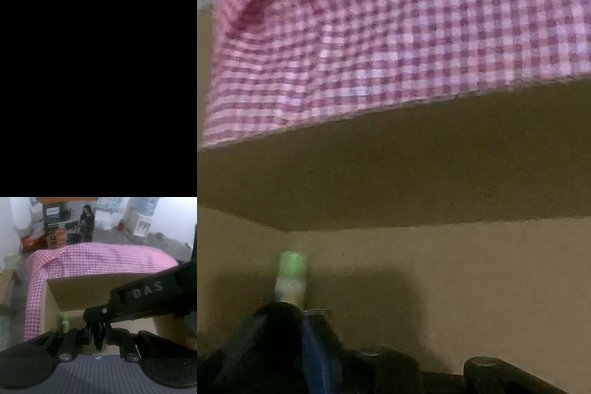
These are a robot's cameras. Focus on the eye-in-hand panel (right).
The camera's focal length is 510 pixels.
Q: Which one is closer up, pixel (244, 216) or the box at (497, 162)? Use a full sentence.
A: In the depth comparison of pixel (244, 216) and the box at (497, 162), the closer one is the box at (497, 162).
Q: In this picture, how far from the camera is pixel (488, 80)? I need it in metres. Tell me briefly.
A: The distance from the camera to pixel (488, 80) is 0.243 m.
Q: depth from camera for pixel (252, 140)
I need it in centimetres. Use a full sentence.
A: Relative to the camera, pixel (252, 140) sits at a depth of 15.0 cm.
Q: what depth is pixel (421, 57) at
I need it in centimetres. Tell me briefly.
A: Pixel (421, 57) appears at a camera distance of 26.4 cm.
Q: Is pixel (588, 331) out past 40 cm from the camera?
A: no
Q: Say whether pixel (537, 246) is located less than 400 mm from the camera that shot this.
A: yes
